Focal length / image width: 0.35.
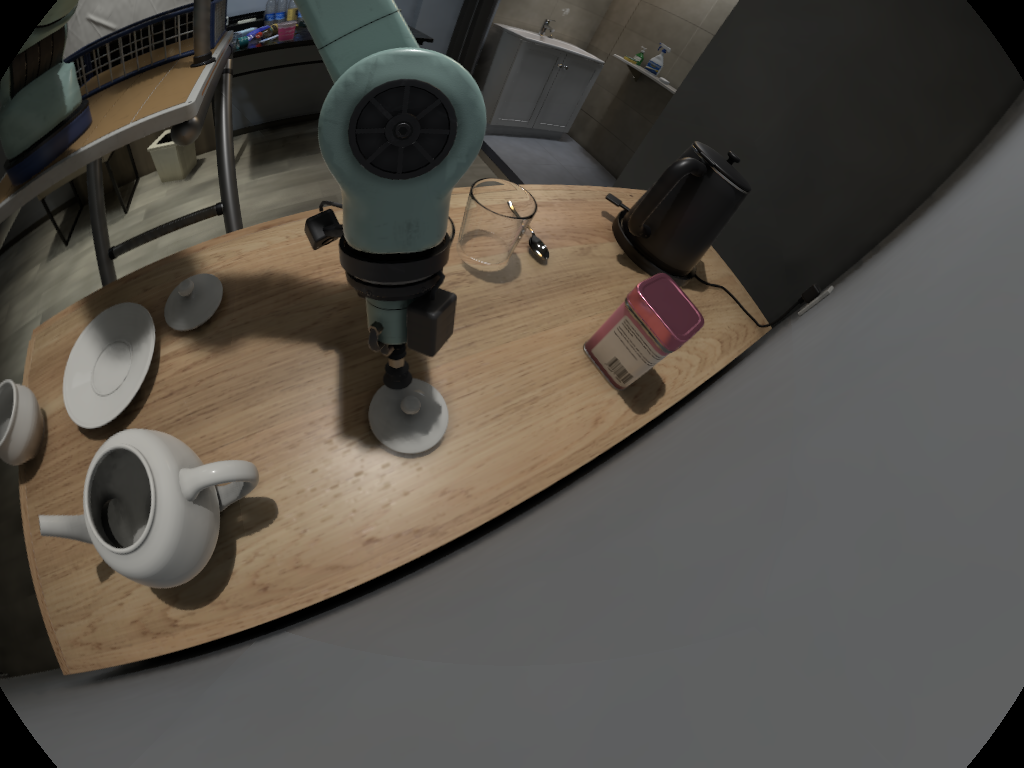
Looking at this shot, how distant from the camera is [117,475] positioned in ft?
0.51

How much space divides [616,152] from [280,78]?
8.464ft

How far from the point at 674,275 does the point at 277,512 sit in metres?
0.65

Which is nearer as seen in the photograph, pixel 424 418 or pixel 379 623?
pixel 379 623

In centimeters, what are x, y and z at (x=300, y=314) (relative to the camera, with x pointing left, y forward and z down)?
(21.9, 32.3, -7.2)

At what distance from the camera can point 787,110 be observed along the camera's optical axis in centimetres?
68.9

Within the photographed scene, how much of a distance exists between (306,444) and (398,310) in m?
0.16

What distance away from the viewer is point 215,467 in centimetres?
16.8

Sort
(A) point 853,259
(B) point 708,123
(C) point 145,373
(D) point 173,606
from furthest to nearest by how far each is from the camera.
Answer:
(B) point 708,123
(A) point 853,259
(C) point 145,373
(D) point 173,606

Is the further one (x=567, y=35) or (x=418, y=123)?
(x=567, y=35)

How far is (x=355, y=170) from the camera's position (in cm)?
13.3

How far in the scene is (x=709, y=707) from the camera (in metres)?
0.02

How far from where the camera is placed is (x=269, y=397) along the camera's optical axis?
0.28 m

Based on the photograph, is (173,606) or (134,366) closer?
(173,606)

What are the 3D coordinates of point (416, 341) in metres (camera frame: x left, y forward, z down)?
(0.062, 0.228, -0.028)

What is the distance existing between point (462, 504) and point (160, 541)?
0.798ft

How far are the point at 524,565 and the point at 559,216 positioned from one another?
0.55m

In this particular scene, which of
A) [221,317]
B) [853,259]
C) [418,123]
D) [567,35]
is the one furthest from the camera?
[567,35]

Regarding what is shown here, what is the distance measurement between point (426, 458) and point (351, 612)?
0.492 ft

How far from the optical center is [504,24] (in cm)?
168.9

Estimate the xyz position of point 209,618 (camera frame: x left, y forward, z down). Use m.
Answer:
(0.249, 0.174, 0.193)

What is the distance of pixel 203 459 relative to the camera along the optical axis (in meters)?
0.23

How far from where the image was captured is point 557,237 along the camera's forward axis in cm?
51.4
